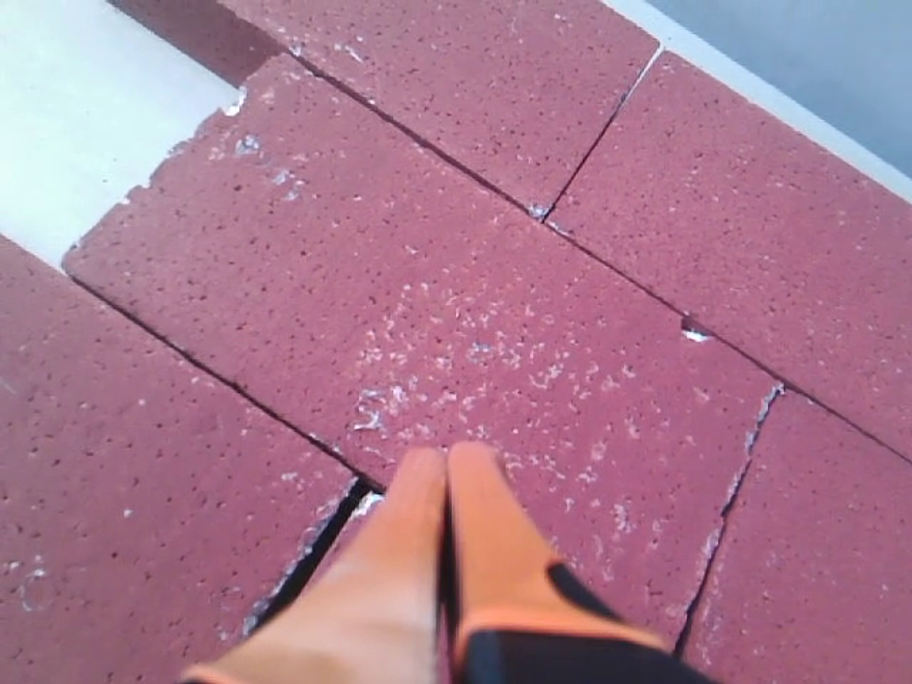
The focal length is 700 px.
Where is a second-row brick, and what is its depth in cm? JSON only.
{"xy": [429, 299], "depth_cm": 25.4}
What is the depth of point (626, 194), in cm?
28.8
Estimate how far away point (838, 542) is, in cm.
25.1
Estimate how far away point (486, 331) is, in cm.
25.4
